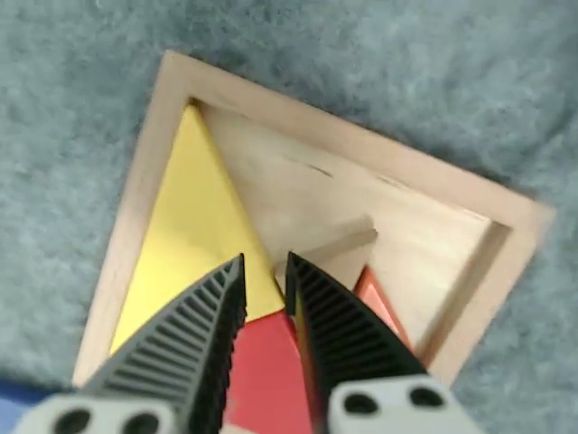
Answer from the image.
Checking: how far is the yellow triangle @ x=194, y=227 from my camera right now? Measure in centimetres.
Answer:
It's about 13.2 cm away.
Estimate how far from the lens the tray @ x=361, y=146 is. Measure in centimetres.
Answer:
About 12.2 cm.
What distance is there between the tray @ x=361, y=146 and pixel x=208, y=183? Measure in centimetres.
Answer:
My estimate is 4.9 cm.
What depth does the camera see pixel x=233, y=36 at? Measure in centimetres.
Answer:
About 11.9 cm from the camera.
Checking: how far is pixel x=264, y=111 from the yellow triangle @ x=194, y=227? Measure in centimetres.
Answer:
The distance is about 4.3 cm.
